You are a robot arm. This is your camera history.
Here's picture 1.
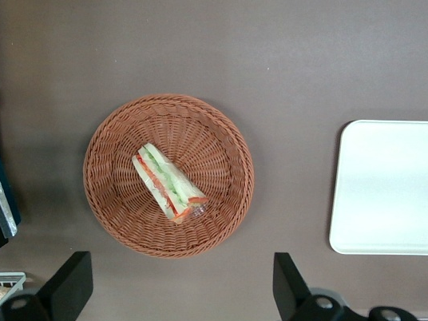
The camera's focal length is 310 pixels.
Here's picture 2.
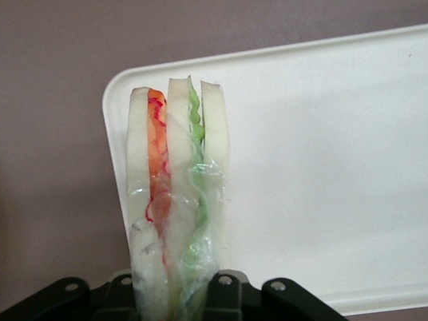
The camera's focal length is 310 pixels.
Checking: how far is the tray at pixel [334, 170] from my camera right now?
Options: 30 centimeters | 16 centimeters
30 centimeters
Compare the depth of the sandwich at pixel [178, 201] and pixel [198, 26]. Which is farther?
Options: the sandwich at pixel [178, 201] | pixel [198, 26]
pixel [198, 26]
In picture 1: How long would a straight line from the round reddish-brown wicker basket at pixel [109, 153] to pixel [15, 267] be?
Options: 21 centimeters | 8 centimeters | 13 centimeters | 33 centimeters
33 centimeters
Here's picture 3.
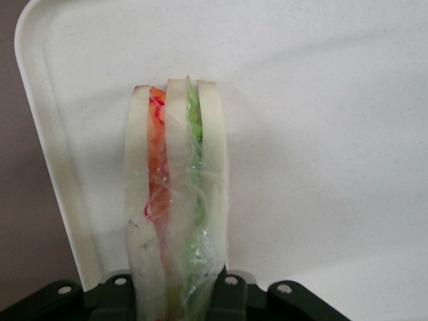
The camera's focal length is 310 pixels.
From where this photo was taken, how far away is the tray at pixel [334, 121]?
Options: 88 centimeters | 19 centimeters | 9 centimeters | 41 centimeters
19 centimeters
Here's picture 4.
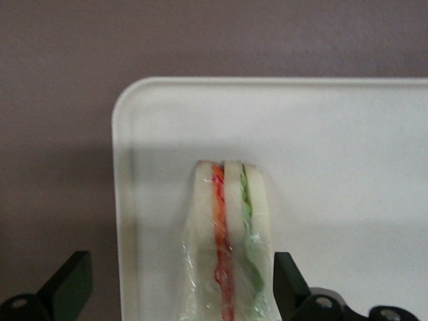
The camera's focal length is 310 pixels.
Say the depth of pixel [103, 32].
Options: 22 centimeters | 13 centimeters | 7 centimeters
22 centimeters
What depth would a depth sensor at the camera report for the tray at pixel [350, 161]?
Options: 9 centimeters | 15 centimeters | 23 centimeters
23 centimeters
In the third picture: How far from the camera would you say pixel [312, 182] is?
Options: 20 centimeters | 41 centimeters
20 centimeters
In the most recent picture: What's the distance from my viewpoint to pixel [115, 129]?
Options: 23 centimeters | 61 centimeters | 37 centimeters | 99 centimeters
23 centimeters
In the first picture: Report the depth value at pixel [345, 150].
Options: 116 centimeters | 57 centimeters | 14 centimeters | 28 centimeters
57 centimeters
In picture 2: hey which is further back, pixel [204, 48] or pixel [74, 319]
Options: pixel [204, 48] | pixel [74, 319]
pixel [204, 48]
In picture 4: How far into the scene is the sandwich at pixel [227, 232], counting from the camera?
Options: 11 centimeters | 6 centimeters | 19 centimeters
19 centimeters
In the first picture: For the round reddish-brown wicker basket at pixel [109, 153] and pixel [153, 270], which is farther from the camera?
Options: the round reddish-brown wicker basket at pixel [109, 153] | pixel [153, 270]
pixel [153, 270]
